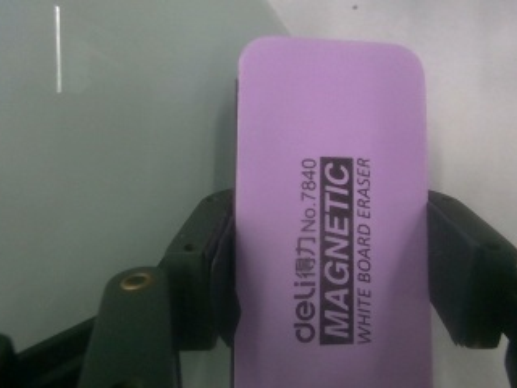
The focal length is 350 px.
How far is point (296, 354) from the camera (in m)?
0.07
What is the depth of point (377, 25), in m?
0.20
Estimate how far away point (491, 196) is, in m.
0.15
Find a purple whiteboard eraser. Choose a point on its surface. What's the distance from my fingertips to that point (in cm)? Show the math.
Where the fingertips would meet: at (322, 217), depth ≈ 11.4 cm
Purple whiteboard eraser: at (333, 332), depth ≈ 7.6 cm
Ahead = object depth - fingertip depth = 7.6 - 11.4 = -3.8 cm
Right of the fingertips ≈ -0.1 cm
Down from the fingertips ≈ 2.2 cm
Distance = √(ahead² + right² + down²) = √((-3.8)² + (-0.1)² + 2.2²) = 4.4 cm
